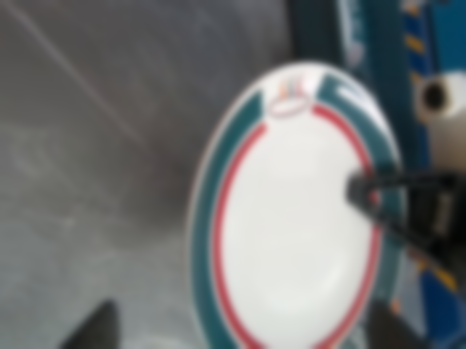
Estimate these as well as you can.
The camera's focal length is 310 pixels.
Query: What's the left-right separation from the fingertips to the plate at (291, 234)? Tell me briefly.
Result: Around 0.031 m to the right.
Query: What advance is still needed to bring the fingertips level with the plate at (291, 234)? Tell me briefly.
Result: 0.086 m from the fingertips.
